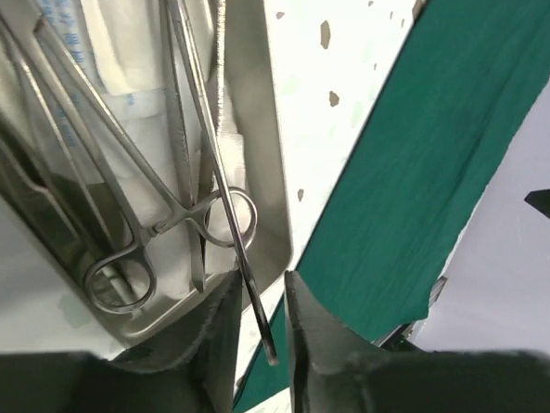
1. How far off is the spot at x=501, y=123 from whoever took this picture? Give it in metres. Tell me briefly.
Seen from the camera, the spot at x=501, y=123 lies at a depth of 0.564m.
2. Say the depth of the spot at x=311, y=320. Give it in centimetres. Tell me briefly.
The estimated depth of the spot at x=311, y=320 from the camera is 9.2cm.
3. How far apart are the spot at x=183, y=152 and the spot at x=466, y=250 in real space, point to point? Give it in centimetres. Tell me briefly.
distance from the spot at x=183, y=152 to the spot at x=466, y=250 is roughly 89.1cm
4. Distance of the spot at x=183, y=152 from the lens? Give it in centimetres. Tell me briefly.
The spot at x=183, y=152 lies at roughly 12.9cm from the camera.
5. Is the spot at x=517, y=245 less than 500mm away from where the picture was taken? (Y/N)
N
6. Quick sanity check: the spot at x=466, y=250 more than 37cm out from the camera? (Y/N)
Y
